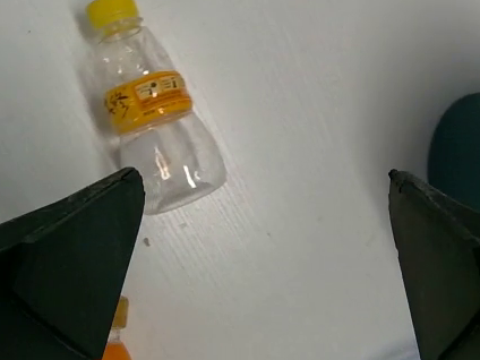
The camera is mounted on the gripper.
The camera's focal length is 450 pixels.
Question: Where along the depth axis is the labelled bottle @ (166, 142), counting from the camera?
[1] 0.332 metres
[2] 0.526 metres
Answer: 1

Question: Is the breadth of the labelled bottle @ (166, 142) smaller than 0.09 metres?
[1] No
[2] Yes
Answer: 2

Question: The labelled bottle @ (166, 142), length end to end?
[1] 0.157 metres
[2] 0.097 metres
Answer: 1

